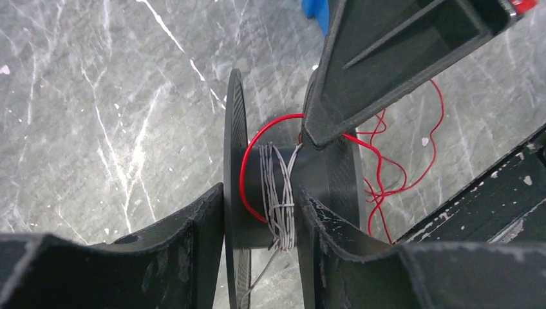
### The spool at (x=321, y=176) — how far ahead of the fingertips along the approach axis (centimeters)?
2.8 centimetres.

### Which way, and how far, should the hand shift sideways to be centered on the spool at (x=321, y=176) (centimeters)?
3.9 centimetres right.

